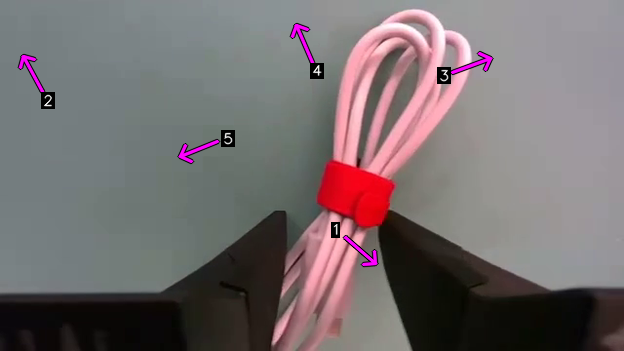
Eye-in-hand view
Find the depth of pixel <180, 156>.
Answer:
approximately 107mm
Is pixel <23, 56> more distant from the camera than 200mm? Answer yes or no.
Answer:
no
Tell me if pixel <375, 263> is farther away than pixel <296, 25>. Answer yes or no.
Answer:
yes
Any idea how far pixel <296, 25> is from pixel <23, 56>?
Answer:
approximately 83mm
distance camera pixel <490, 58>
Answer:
approximately 110mm
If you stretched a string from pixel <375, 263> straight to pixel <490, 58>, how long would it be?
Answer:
approximately 86mm
